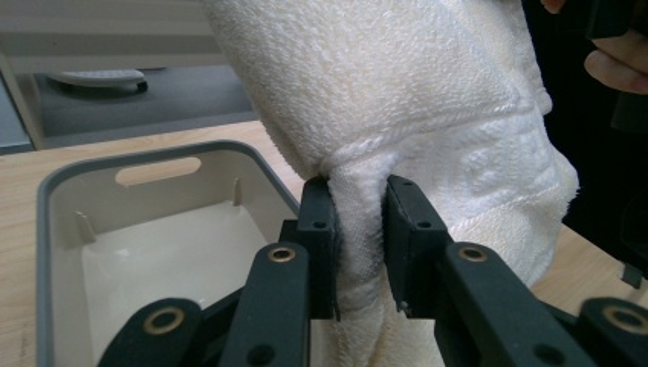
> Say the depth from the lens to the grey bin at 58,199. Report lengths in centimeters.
28.9cm.
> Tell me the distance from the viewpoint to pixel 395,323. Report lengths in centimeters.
9.1cm.
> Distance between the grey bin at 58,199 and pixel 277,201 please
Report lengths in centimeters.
19.2cm.
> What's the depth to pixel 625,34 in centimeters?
17.8cm.
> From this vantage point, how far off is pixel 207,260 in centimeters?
34.7cm.
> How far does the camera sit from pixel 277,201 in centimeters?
34.0cm.
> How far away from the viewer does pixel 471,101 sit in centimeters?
12.2cm.
